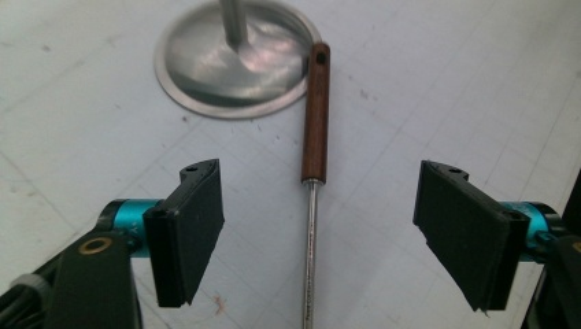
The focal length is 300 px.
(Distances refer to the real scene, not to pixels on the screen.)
range the spot at pixel (532,28) to the spot at pixel (439,33) - 0.094 m
the spot at pixel (491,44) depth - 0.276 m
sensor-to-spot at pixel (41,30) distance - 0.275 m
range to the spot at pixel (525,51) - 0.273 m
the spot at pixel (543,215) distance from lens - 0.077 m
